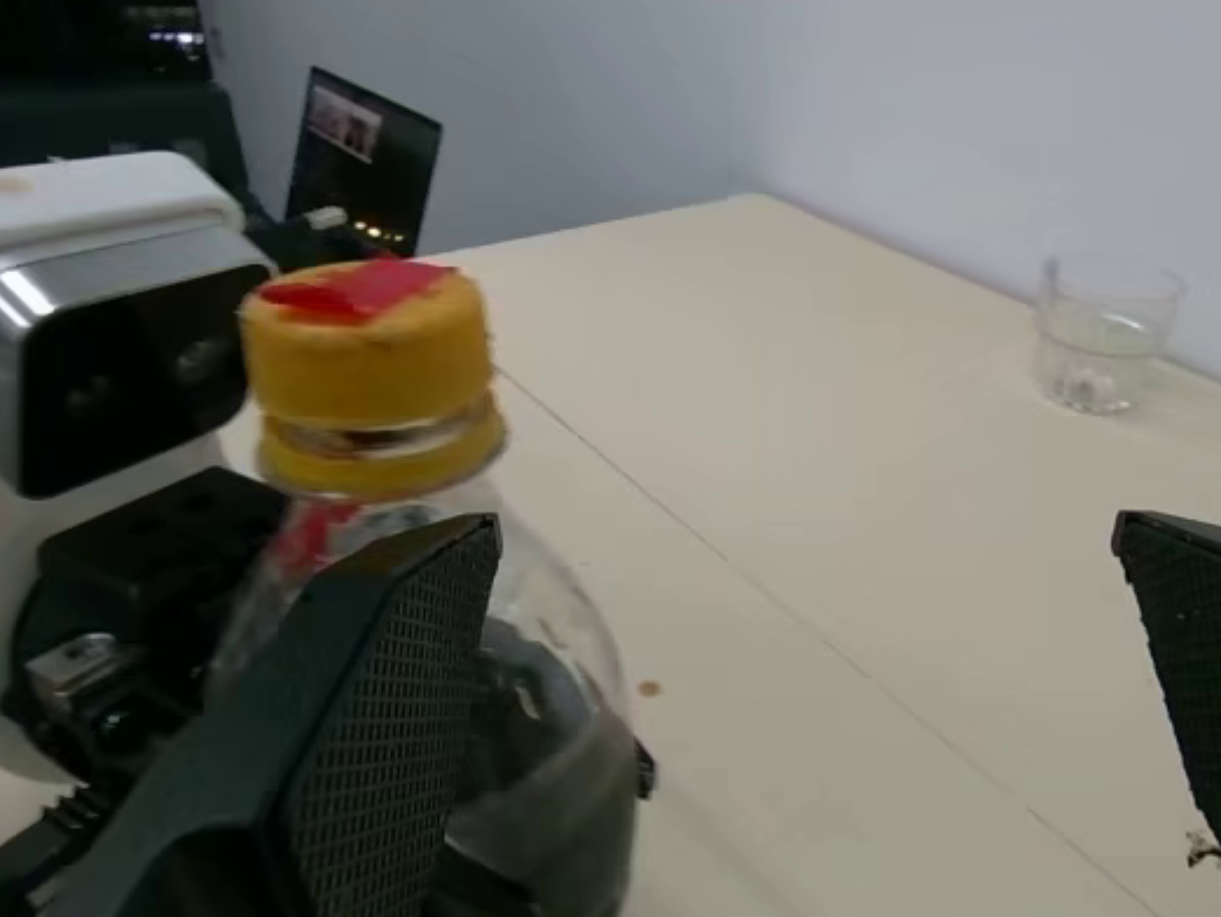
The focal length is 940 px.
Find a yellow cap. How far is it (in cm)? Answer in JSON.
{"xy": [408, 366], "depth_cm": 10.4}
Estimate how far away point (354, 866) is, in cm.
6.5
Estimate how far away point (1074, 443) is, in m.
0.565
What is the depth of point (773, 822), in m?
0.318
